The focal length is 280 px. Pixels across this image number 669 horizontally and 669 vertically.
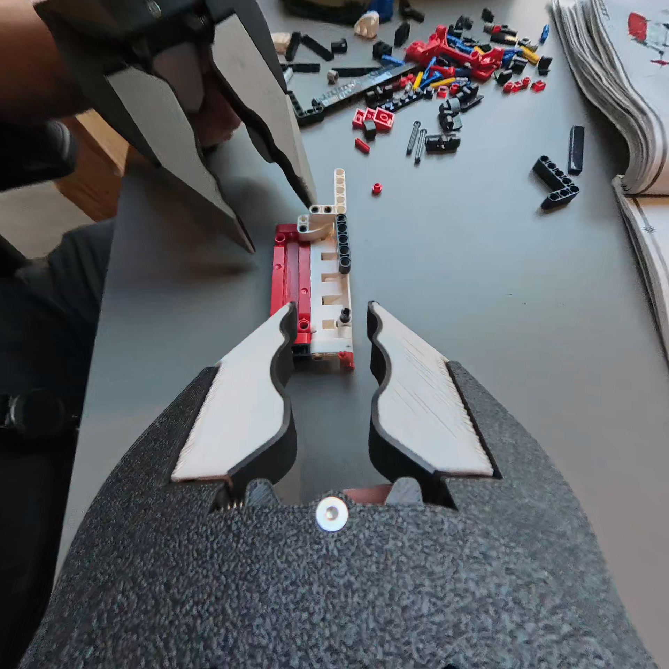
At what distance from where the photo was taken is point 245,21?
146 mm

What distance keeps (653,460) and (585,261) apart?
0.116 metres

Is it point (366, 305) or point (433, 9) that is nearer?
point (366, 305)

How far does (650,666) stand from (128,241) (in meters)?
0.283

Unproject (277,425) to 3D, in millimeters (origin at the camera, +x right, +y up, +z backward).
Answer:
(-15, -24, -73)

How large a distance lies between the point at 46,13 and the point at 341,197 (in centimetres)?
15.5

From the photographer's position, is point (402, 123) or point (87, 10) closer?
point (87, 10)

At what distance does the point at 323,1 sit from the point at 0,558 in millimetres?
544

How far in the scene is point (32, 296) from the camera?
295 millimetres

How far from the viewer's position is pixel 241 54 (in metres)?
0.149

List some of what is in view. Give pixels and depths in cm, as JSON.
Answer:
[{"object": "grey table", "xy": [470, 325], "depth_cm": 16.9}, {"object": "black L-beam", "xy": [555, 183], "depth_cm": 19.7}, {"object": "red panel", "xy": [290, 268], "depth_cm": 18.2}]

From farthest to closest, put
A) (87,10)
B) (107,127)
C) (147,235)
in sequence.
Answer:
1. (107,127)
2. (147,235)
3. (87,10)

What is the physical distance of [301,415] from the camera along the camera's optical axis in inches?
6.11

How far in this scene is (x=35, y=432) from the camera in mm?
166

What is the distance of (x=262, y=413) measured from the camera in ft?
0.251

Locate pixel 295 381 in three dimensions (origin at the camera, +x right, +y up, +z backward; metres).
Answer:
(-0.022, -0.027, -0.162)

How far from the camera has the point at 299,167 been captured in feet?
0.554

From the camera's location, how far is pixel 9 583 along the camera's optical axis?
15.0cm
